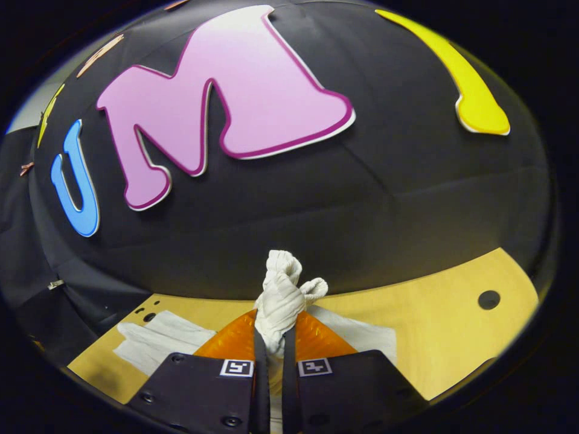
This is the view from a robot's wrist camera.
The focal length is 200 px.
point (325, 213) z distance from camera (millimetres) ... 259
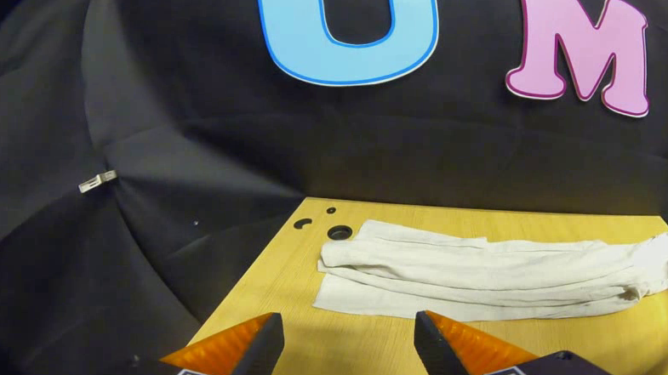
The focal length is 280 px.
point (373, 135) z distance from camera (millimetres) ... 479
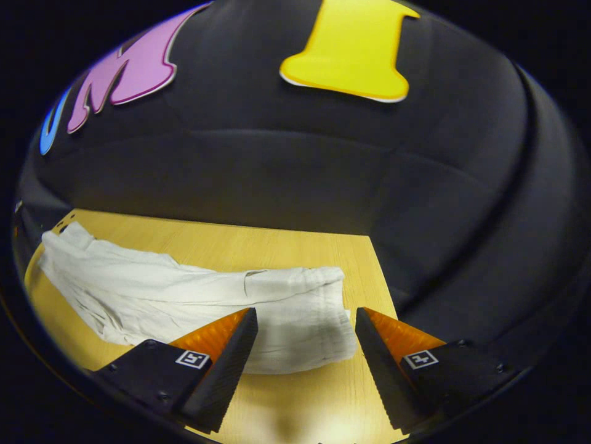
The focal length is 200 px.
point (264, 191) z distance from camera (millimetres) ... 271
